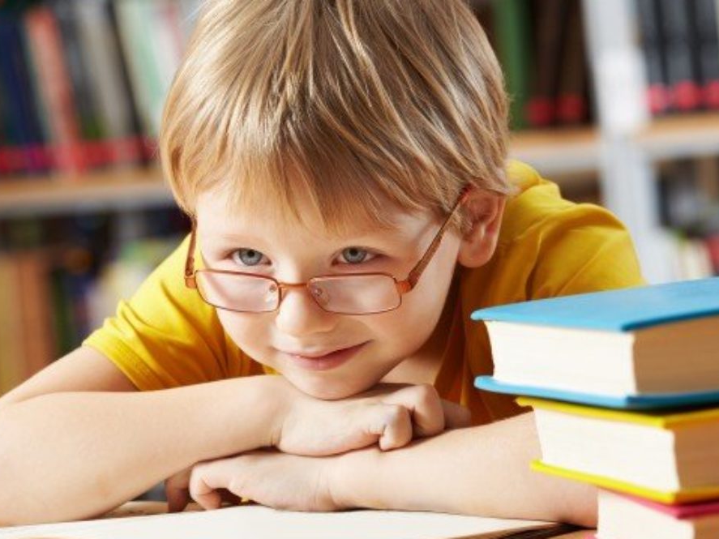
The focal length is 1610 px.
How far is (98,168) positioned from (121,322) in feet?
4.86

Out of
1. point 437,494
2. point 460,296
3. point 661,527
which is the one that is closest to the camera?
point 661,527

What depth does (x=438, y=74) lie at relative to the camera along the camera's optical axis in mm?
1104

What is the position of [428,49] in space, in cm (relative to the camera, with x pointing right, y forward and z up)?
(5, 111, 15)

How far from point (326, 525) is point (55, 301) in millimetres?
1995

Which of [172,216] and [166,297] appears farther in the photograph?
[172,216]

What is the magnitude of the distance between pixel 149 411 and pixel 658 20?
1.58 meters

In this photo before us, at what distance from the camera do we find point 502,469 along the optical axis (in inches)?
38.8

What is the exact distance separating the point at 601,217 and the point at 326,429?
0.34 meters

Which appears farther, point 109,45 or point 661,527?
point 109,45

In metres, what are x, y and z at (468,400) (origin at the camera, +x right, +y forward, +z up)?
(0.09, 1.32, -0.11)

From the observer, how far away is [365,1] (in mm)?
1133

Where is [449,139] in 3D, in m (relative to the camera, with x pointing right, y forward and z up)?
(0.06, 1.10, 0.09)

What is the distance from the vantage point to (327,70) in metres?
1.07

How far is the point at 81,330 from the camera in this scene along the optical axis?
2898mm

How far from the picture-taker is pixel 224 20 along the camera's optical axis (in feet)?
3.81

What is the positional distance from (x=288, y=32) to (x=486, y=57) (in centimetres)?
16

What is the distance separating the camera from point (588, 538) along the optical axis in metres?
0.86

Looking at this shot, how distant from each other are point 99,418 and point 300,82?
0.28 metres

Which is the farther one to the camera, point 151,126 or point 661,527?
point 151,126

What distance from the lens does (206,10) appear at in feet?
4.00

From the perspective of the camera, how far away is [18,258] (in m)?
2.91

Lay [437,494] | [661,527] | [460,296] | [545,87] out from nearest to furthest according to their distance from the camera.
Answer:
[661,527]
[437,494]
[460,296]
[545,87]
